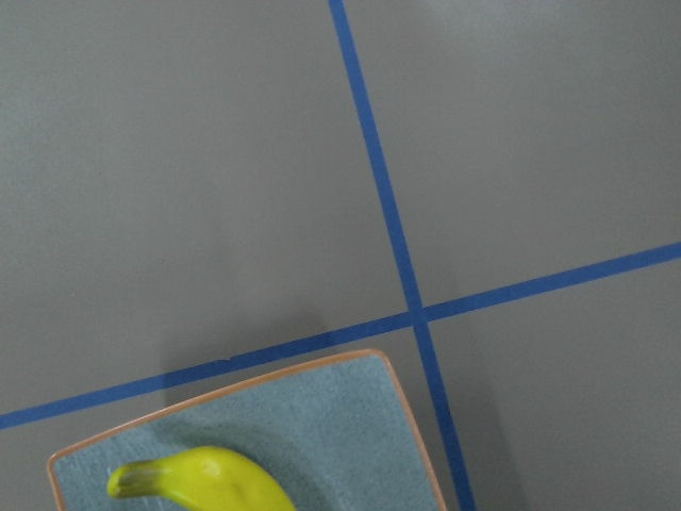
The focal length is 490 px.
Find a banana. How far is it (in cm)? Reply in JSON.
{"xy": [202, 478], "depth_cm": 27.2}
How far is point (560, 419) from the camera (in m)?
0.322
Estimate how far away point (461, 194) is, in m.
0.341
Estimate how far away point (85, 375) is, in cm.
35.5
